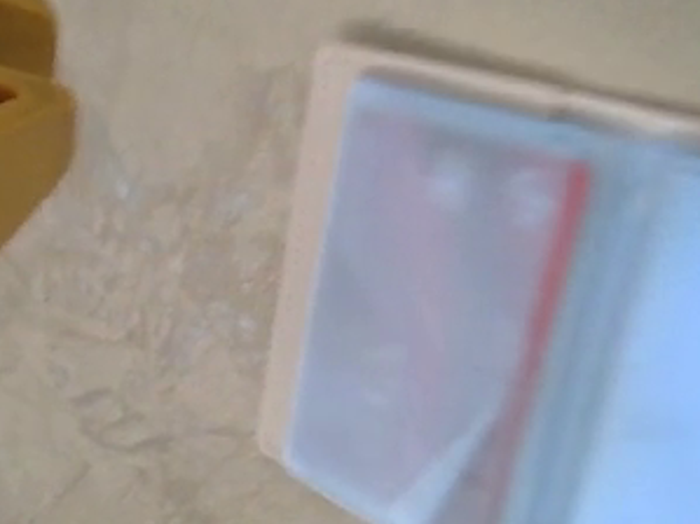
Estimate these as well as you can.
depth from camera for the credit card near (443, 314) 20.3 centimeters
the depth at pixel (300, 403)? 23.6 centimeters
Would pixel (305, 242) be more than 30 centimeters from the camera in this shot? No
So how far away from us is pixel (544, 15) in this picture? 18.2 centimeters
